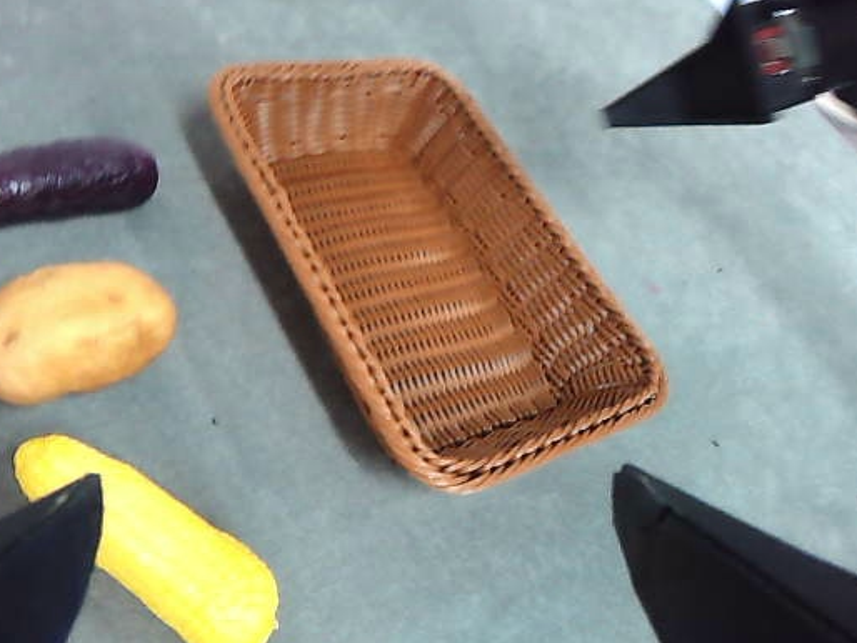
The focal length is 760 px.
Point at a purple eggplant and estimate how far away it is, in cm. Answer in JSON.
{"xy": [90, 174], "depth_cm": 41.6}
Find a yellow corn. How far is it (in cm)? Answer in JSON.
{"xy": [194, 573], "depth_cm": 31.1}
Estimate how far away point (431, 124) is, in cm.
54.7
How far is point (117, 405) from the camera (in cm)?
38.3
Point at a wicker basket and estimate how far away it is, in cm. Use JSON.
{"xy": [487, 348], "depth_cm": 48.7}
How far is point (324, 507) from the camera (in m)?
0.394
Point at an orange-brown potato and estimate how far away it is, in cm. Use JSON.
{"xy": [75, 327], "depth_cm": 34.0}
